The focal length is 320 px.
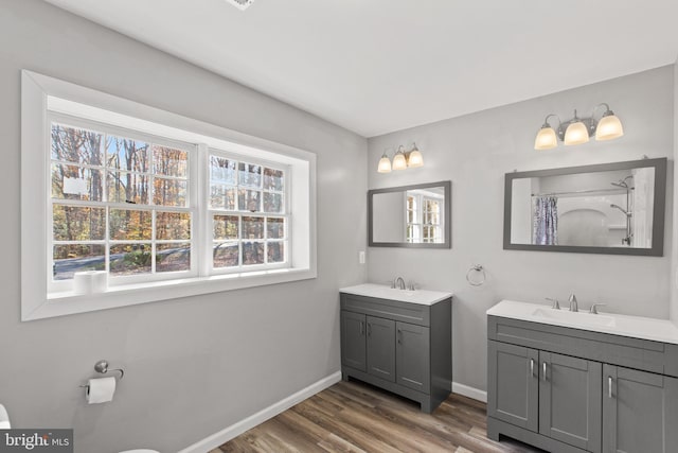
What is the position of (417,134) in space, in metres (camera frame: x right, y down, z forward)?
(0.79, -0.92, 3.24)

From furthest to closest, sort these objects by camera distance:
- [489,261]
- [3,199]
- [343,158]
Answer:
[343,158] → [489,261] → [3,199]

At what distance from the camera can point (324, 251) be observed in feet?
10.1

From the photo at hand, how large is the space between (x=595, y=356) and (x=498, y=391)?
2.16 feet

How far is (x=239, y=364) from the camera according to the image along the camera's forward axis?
2352 mm

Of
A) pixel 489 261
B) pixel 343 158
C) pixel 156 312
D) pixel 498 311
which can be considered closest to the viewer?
pixel 156 312

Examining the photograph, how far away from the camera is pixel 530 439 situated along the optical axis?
2145 millimetres

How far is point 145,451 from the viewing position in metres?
1.51

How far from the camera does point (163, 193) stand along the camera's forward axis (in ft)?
7.10

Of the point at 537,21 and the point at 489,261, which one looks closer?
the point at 537,21

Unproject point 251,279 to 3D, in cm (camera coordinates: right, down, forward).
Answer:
(-65, 39, 242)

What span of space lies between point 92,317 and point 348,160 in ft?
8.05

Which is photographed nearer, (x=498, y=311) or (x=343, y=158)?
(x=498, y=311)

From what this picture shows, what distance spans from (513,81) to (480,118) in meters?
0.55

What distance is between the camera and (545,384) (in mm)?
2098

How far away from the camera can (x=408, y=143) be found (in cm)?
330

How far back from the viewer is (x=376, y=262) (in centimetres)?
354

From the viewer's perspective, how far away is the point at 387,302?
287cm

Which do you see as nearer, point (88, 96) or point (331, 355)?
point (88, 96)

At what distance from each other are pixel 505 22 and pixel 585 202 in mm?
1441

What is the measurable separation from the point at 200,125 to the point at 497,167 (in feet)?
7.69

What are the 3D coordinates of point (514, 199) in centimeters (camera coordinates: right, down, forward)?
(143, -22, 265)

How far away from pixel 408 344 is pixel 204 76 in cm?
254
